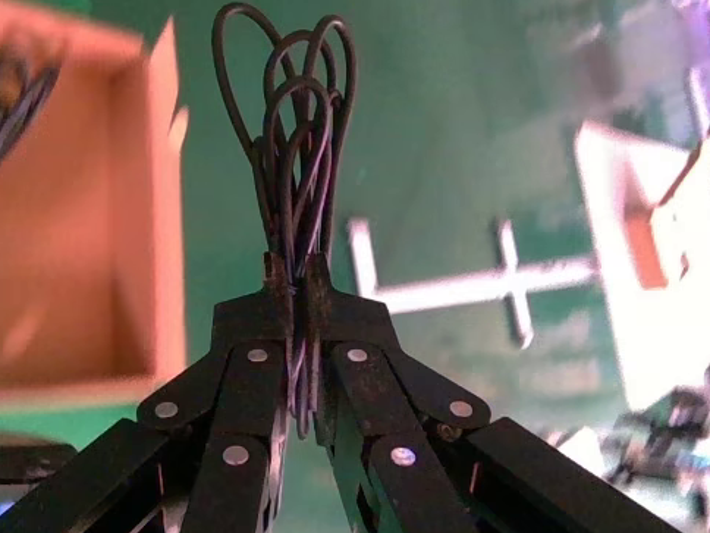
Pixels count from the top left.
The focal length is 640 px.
Point (503, 100) farther than point (418, 159) by? A rough figure will do.
Roughly 9 in.
How far from the camera would you say point (203, 69) is? A rough figure will do.
It's roughly 22 in from the lens.
Find the depth of point (392, 190). A rough figure will do.
Close to 30 in.
Can you tell how much farther the camera is from point (251, 71) than from point (65, 159)? A rough figure will do.
7 in behind.
Say how far point (65, 159) is from point (251, 71). A rough figure will do.
Somewhere around 9 in.
Report the depth value at point (150, 69). A rough figure will do.
The depth is 18 in.
What's the straight distance from point (150, 69) over to point (503, 100)? A rough figure will do.
Roughly 28 in in a straight line.
